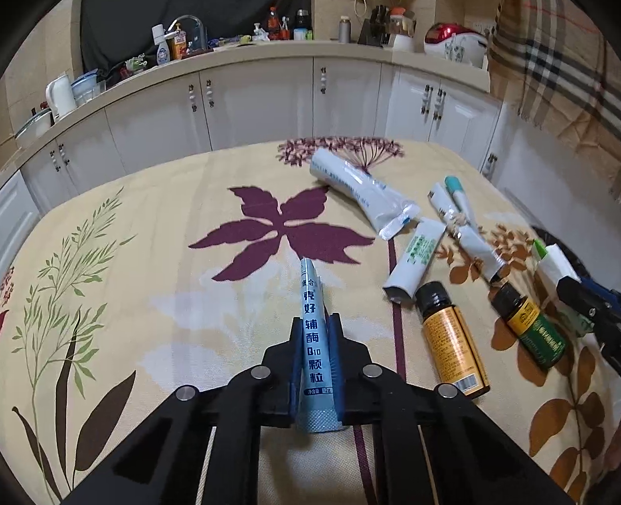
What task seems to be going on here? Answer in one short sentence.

A gripper seems to be picking up a light blue packet from a table.

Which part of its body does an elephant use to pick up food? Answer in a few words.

Its trunk.

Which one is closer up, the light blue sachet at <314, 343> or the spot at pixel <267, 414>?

spot at pixel <267, 414>

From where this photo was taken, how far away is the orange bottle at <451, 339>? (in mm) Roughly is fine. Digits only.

102

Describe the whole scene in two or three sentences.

A black gripper reaches over a table covered with a cream cloth printed with flowers and leaves, with a slim light blue packet between its jaws. Several tubes and two small bottles lie to the right, and another dark gripper is partly visible at the right edge. Behind the table is a kitchen with white cabinets and a curved counter holding various items.

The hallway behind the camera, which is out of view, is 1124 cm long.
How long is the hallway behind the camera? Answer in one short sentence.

The hallway is 1124 cm long.

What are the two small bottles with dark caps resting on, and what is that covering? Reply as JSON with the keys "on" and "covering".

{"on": "patterned cloth", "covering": "table"}

